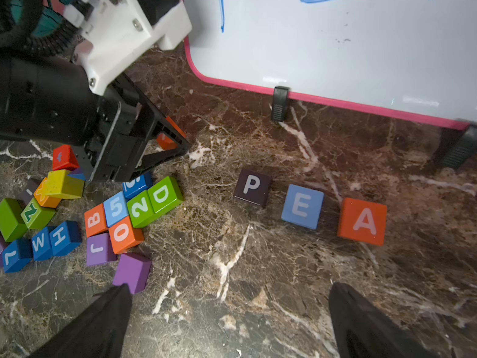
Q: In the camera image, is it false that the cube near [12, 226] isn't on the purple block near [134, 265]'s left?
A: yes
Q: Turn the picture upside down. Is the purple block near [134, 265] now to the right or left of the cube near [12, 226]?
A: left
